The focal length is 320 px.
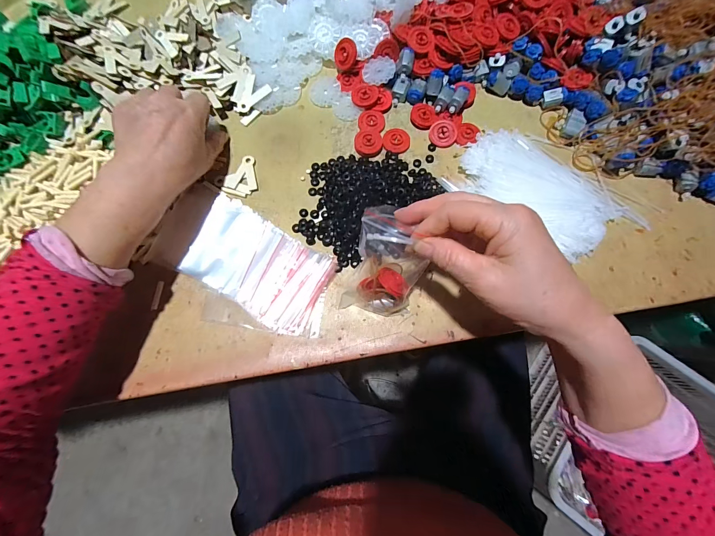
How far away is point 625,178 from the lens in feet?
1.204

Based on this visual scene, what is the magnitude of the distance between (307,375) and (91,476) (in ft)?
3.129

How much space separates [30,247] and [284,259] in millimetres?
189

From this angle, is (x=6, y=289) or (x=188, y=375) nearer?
(x=6, y=289)

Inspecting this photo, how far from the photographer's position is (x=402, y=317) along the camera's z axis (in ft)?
1.046

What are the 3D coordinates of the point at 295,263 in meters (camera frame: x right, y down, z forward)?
(-0.065, -0.004, 0.328)

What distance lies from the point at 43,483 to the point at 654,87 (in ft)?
2.185

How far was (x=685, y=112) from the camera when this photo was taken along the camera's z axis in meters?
0.325

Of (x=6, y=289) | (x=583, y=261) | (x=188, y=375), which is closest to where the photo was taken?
(x=6, y=289)

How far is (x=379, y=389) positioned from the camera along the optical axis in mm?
970

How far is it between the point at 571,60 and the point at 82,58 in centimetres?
57.4

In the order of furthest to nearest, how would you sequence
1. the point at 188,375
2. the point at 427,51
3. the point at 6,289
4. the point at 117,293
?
1. the point at 427,51
2. the point at 188,375
3. the point at 117,293
4. the point at 6,289

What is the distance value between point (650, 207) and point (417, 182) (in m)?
0.261

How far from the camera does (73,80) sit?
0.353 metres

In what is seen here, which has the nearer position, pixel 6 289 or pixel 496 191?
pixel 6 289

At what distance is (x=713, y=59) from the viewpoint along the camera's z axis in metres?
0.327

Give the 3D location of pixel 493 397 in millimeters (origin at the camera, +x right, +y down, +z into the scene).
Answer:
(199, 190, 462)

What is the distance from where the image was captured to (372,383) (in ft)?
3.194

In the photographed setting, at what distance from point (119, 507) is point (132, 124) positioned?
1.050 metres

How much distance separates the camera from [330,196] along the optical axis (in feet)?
1.130

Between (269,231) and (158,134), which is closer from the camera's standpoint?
(158,134)

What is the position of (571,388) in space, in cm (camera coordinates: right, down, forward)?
(16.0, 9.0, 23.7)

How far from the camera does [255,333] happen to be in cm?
31.4
